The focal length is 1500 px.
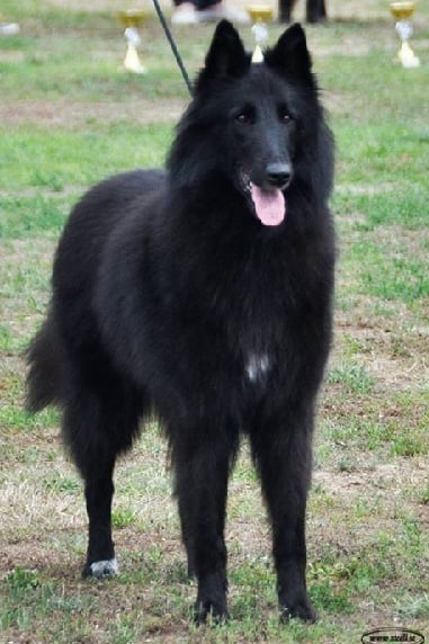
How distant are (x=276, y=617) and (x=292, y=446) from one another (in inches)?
22.4

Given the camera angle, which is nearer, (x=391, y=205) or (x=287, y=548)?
(x=287, y=548)

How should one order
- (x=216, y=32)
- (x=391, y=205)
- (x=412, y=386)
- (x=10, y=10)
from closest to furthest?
(x=216, y=32), (x=412, y=386), (x=391, y=205), (x=10, y=10)

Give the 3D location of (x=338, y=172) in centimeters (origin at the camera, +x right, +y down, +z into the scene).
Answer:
(111, -134, 1346)

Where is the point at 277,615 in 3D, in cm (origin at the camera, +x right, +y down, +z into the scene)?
(21, 98, 500)

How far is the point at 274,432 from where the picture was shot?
4961 millimetres

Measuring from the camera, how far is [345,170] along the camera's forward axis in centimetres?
1349

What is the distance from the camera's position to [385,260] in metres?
10.5

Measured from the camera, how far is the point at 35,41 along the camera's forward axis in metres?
22.0

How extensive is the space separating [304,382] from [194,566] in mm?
770

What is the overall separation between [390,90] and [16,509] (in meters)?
12.5

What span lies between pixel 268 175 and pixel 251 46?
15710mm

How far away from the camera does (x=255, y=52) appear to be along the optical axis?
5.19m

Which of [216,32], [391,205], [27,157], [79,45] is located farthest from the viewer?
[79,45]

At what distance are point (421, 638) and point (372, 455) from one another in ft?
7.17

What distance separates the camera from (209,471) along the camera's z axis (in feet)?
16.2

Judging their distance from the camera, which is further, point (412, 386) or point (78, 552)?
point (412, 386)

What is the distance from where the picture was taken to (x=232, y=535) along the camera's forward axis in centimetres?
597

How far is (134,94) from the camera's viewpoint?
1789cm

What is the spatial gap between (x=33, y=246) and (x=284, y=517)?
6347mm

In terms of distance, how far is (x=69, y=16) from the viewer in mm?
25015

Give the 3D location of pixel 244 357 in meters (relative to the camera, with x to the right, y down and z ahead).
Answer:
(0.10, 0.11, 4.84)

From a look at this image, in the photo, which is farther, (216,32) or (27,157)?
(27,157)
